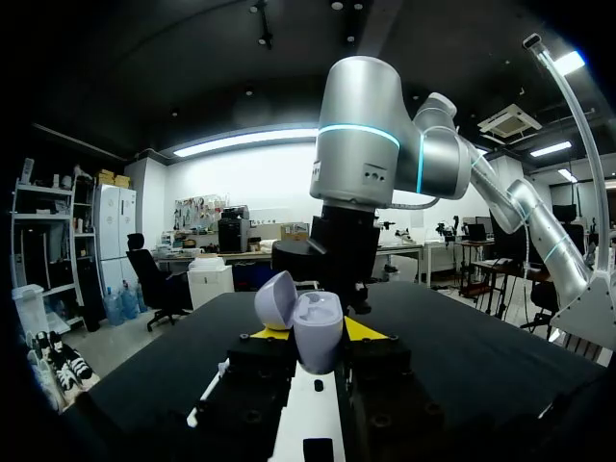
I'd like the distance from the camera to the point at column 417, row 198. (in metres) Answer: 3.17
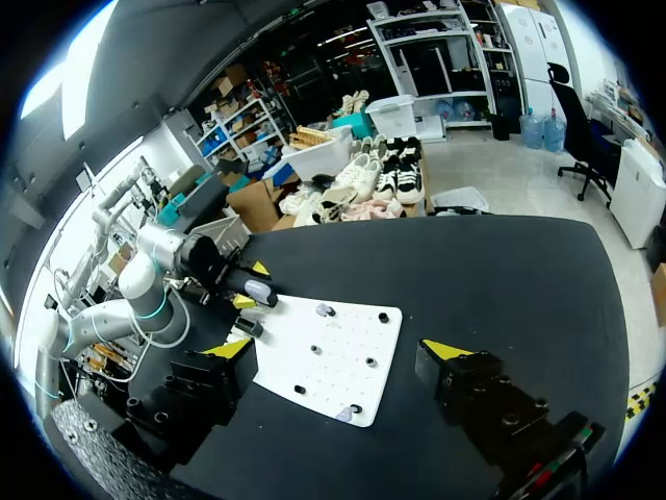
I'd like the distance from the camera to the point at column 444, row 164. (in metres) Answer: 1.84
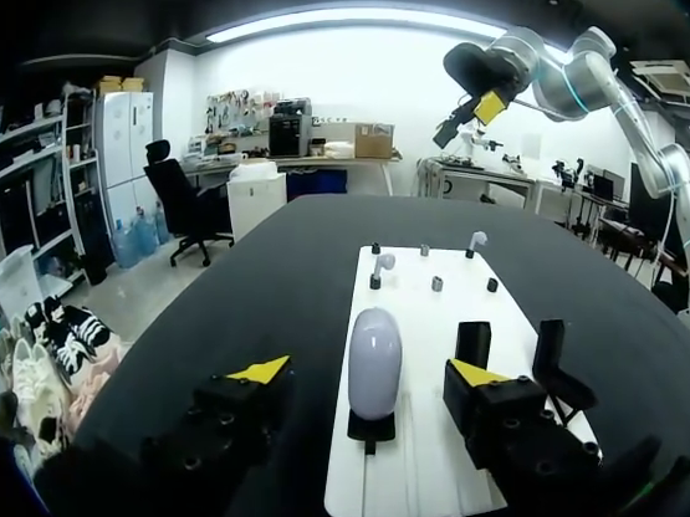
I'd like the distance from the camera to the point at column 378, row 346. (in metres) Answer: 0.10
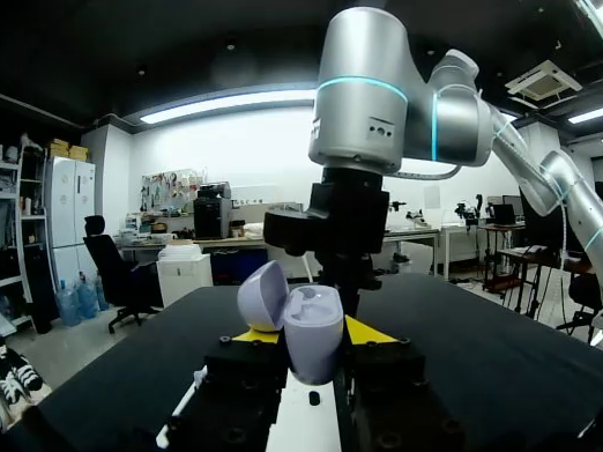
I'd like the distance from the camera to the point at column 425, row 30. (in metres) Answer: 2.03
